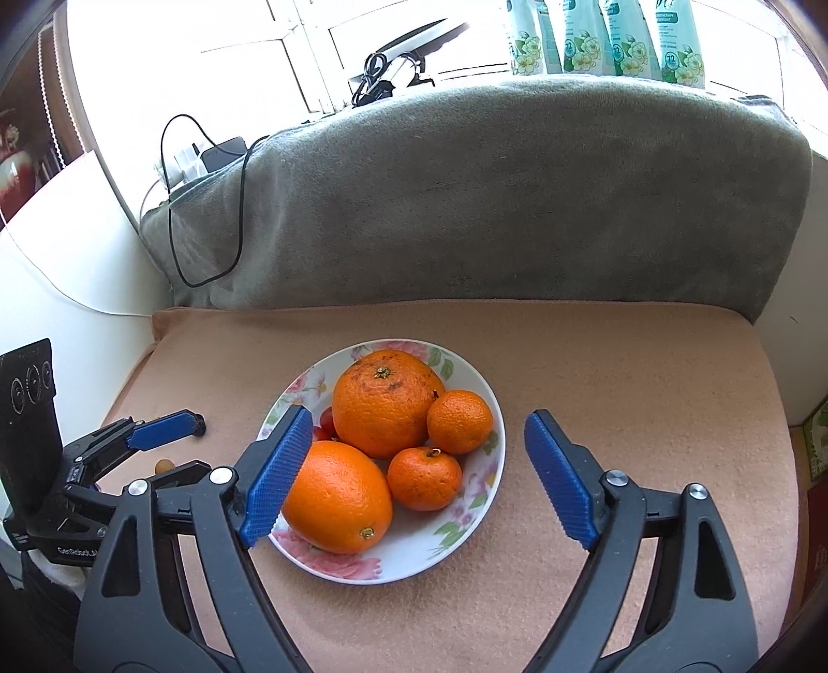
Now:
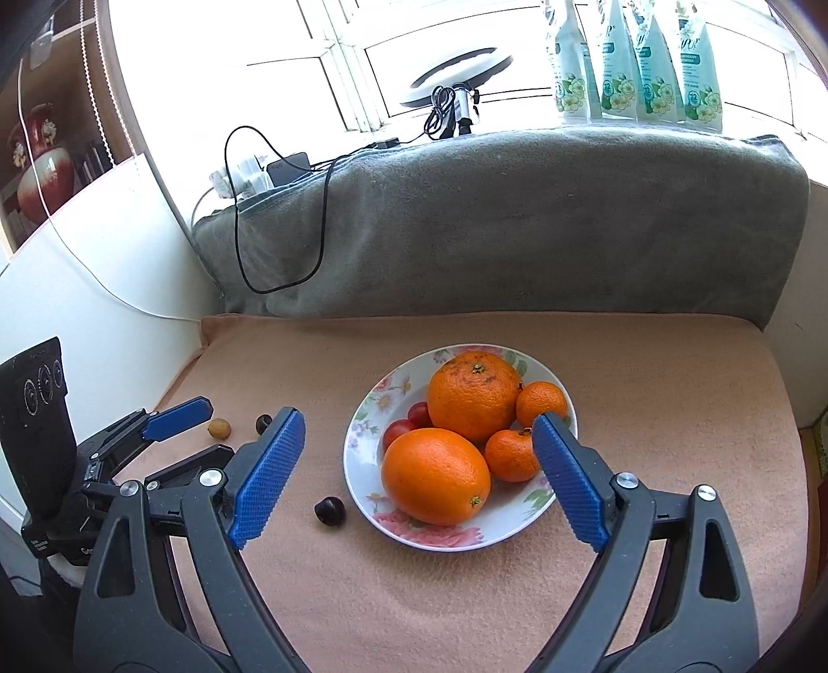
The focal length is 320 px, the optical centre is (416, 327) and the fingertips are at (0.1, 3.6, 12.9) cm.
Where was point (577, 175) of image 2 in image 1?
[511, 132]
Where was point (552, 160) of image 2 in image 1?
[477, 116]
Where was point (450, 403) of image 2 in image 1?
[347, 413]
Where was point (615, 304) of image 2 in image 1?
[572, 290]
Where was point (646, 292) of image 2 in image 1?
[610, 276]
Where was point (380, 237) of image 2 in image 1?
[292, 221]
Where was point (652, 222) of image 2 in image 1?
[615, 188]
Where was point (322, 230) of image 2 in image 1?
[240, 217]
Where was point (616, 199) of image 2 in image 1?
[565, 160]
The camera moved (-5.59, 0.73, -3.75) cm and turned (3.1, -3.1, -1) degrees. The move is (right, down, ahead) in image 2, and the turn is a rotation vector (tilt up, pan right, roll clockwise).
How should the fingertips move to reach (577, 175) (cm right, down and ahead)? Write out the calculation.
In image 1: (511, 132)
Lens distortion: too large to triangulate
Estimated depth ≈ 20.6 cm
Right of the camera ≈ 12.6 cm
Down from the camera ≈ -11.8 cm
From the fingertips = (right, down, depth) − fingertips = (12.6, -11.8, 20.6) − (0.1, 3.6, 12.9) = (12.5, -15.4, 7.7) cm
Would closing now pinch that exact spot? no
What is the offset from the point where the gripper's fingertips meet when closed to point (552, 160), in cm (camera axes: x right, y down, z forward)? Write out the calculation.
In image 1: (477, 116)
Lens distortion: too large to triangulate
Estimated depth ≈ 20.6 cm
Right of the camera ≈ 10.5 cm
Down from the camera ≈ -12.8 cm
From the fingertips = (right, down, depth) − fingertips = (10.5, -12.8, 20.6) − (0.1, 3.6, 12.9) = (10.4, -16.4, 7.7) cm
Would closing now pinch that exact spot? no
